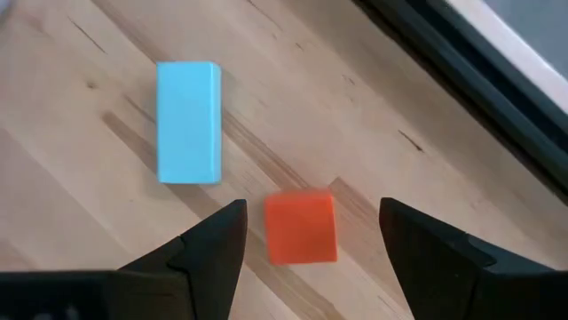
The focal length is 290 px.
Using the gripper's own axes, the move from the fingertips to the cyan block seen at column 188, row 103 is 6.1 cm left, 3.2 cm up and 4.7 cm forward.
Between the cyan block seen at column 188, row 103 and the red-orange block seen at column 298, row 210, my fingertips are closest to the red-orange block.
